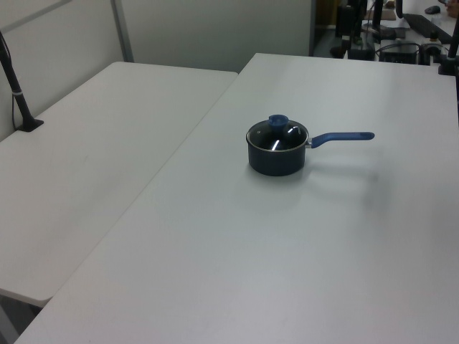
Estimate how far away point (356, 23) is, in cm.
98.6
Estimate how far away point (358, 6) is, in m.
0.985
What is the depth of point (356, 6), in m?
0.971
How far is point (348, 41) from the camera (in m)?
1.006
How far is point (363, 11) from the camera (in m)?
1.024
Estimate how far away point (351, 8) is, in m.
0.948
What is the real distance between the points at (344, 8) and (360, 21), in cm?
12.8
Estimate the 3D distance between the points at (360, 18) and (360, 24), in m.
0.013
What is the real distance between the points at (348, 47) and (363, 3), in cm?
10.3
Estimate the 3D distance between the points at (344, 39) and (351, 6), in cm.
7.3
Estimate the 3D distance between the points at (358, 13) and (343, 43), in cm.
7.1
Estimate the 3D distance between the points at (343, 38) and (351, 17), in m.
0.057
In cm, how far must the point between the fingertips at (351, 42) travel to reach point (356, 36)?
4.3
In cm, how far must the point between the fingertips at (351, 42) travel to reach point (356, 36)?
4.3
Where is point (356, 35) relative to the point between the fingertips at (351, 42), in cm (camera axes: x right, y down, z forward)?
2.2, -2.6, 2.7
